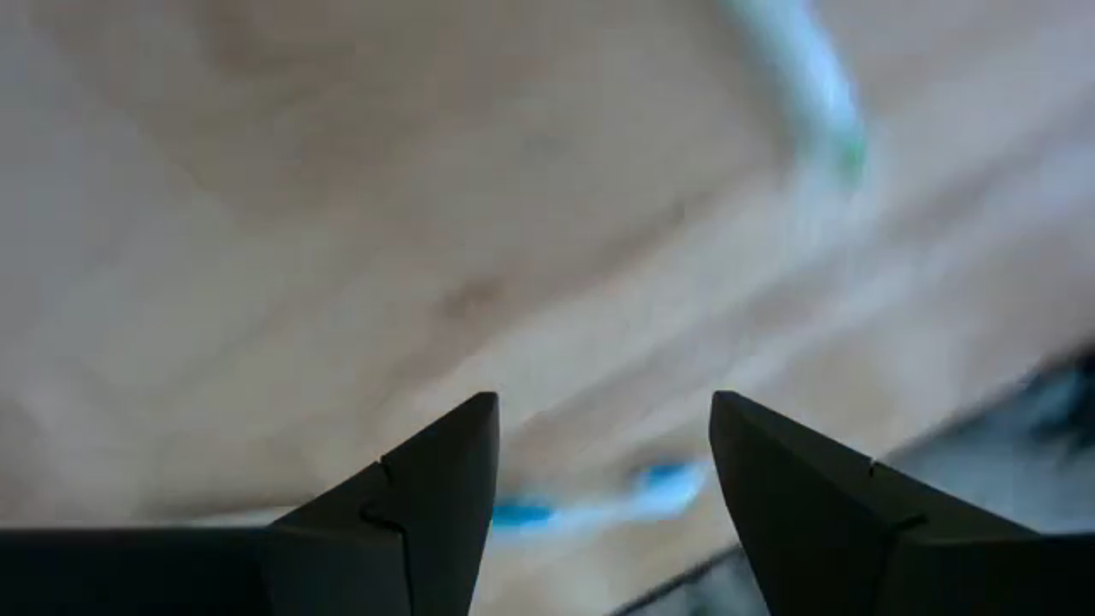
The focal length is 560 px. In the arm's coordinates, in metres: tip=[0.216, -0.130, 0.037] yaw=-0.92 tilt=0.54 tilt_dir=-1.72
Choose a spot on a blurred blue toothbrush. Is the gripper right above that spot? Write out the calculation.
Blurred blue toothbrush: pixel (661, 493)
Spot straight below the gripper: (514, 264)
Error right in the picture ≈ 0.064 m
Error up in the picture ≈ -0.149 m
Picture right, in the arm's axes = (cos(yaw), sin(yaw)) = (cos(-0.92), sin(-0.92)) = (0.606, -0.796)
Picture up, in the arm's axes = (-sin(yaw), cos(yaw)) = (0.796, 0.606)
Move = error right · picture right + error up · picture up = 0.064 · (0.606, -0.796) + (-0.149) · (0.796, 0.606) = (-0.080, -0.141) m
Goal = tip + move = (0.216, -0.130) + (-0.080, -0.141) = (0.136, -0.271) m
Distance to move = √((-0.080)² + (-0.141)²) = 0.162 m
Lined up (within 0.02 m)? 0.162 ≥ 0.02, so no
